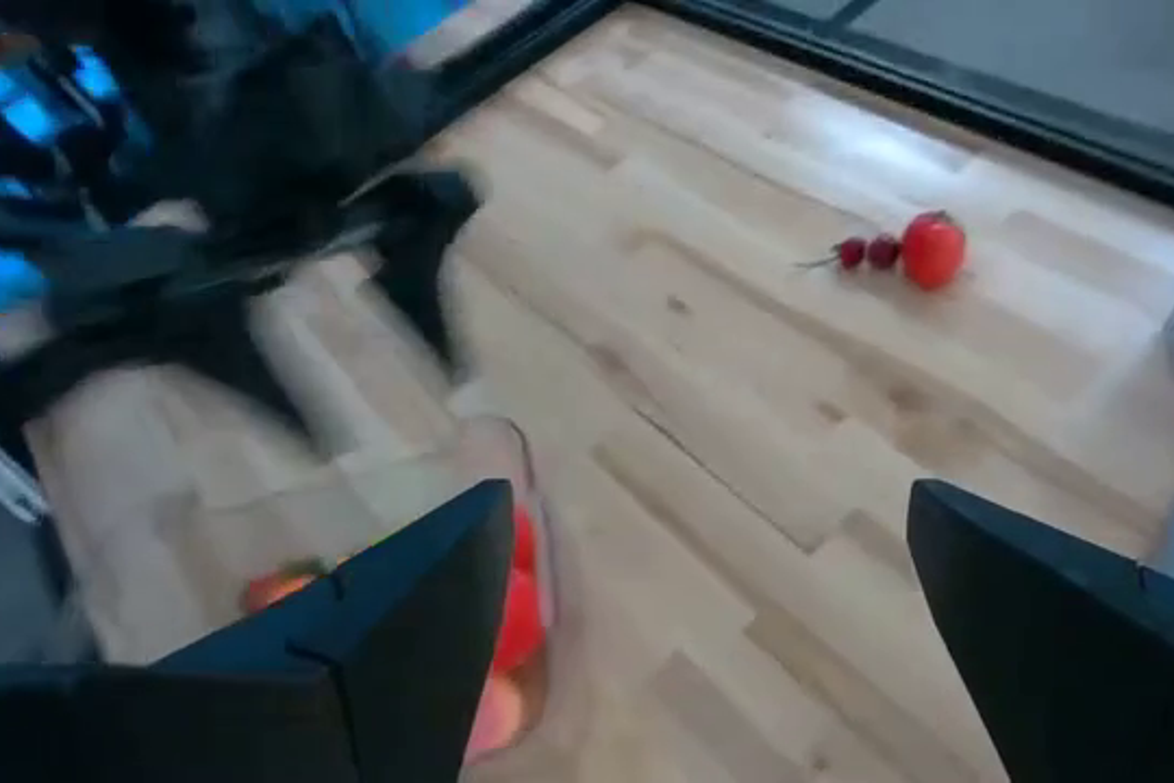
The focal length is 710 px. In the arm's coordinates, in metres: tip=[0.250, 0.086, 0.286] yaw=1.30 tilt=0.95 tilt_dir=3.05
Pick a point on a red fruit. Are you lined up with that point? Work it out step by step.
Red fruit: pixel (935, 240)
Spot straight below the gripper: (822, 738)
Offset right in the picture ~ 0.109 m
Offset up in the picture ~ 0.295 m
Picture right, in the arm's axes = (cos(yaw), sin(yaw)) = (cos(1.30), sin(1.30)) = (0.267, 0.964)
Picture up, in the arm's axes = (-sin(yaw), cos(yaw)) = (-0.964, 0.267)
Move = offset right * picture right + offset up * picture up = 0.109 * (0.267, 0.964) + 0.295 * (-0.964, 0.267) = (-0.255, 0.184) m
Goal = tip + move = (0.250, 0.086) + (-0.255, 0.184) = (-0.005, 0.270) m
Distance to move = sqrt((-0.255)**2 + 0.184**2) = 0.314 m
Lined up (within 0.02 m)? 0.314 >= 0.02, so no
